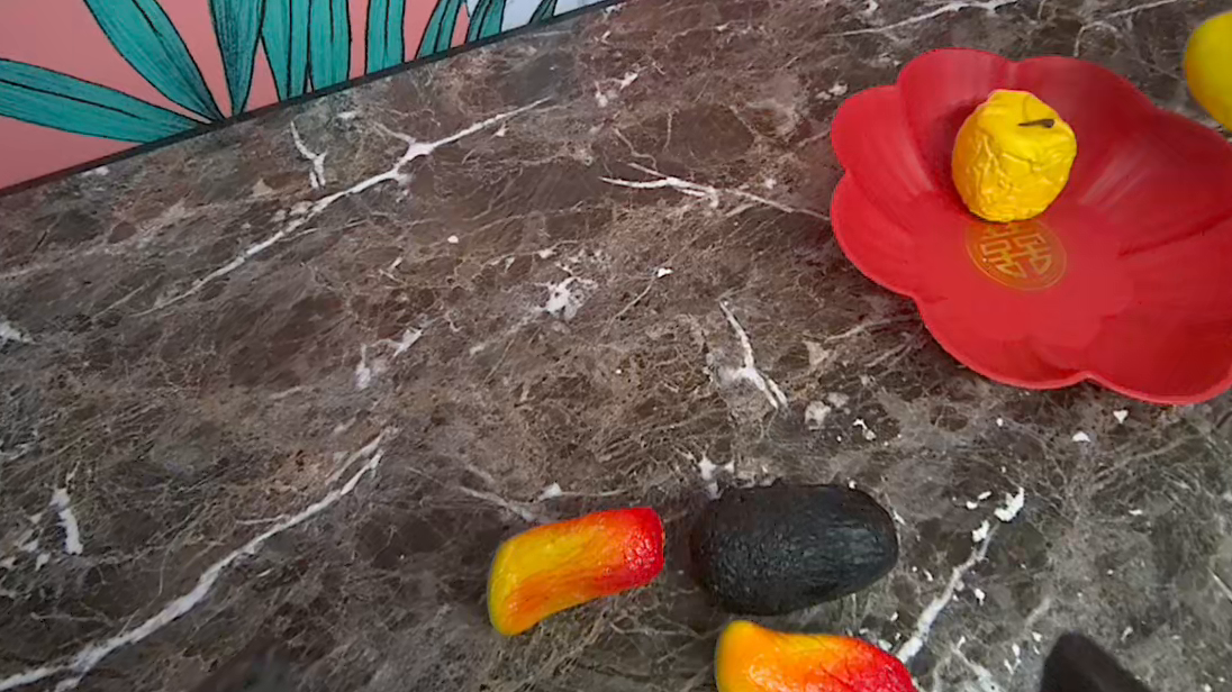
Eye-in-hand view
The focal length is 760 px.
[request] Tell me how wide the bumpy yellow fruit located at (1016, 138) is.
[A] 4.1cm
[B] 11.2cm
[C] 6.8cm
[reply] C
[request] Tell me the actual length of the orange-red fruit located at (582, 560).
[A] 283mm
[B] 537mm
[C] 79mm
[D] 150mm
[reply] C
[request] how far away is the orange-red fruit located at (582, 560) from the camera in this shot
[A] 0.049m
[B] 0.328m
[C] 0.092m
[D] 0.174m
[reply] B
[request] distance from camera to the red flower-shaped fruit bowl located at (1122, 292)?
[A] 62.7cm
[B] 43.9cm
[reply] B
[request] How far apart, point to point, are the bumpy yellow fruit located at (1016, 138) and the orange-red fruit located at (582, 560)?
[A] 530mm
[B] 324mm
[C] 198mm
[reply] B
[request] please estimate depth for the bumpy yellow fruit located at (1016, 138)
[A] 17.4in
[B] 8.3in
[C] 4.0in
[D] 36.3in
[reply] A
